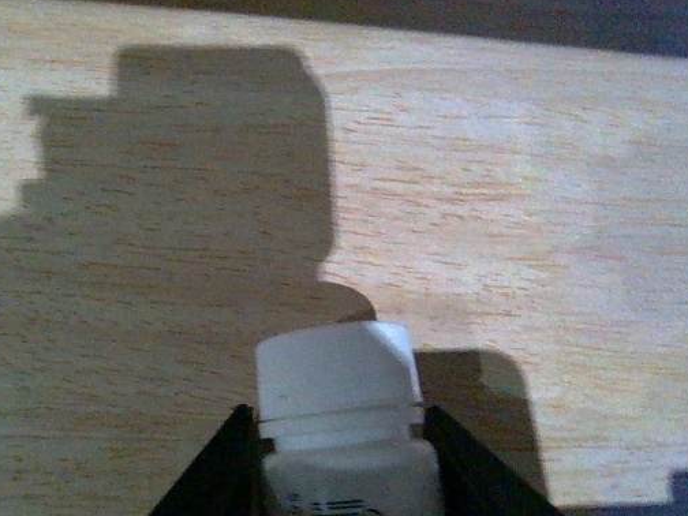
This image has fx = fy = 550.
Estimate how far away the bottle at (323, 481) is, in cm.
8.4
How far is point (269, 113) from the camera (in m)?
0.121
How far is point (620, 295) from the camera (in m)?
0.116
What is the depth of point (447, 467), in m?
0.085
